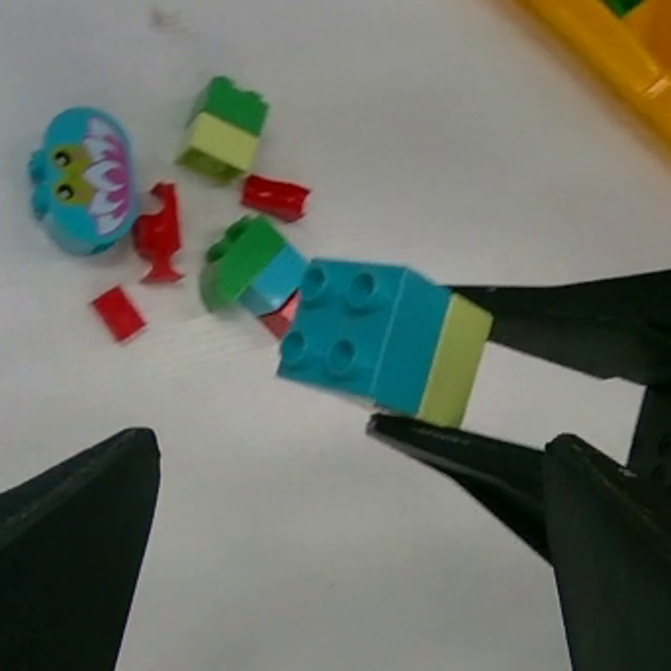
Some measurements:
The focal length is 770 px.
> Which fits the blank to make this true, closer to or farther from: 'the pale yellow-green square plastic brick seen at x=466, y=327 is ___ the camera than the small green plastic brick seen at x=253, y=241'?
closer to
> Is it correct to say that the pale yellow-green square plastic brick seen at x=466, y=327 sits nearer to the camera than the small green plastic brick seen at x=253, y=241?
yes
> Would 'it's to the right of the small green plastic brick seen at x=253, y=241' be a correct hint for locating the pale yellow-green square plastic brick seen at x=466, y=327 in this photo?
yes
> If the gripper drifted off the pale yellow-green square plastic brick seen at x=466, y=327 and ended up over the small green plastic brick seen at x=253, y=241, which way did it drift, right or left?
left
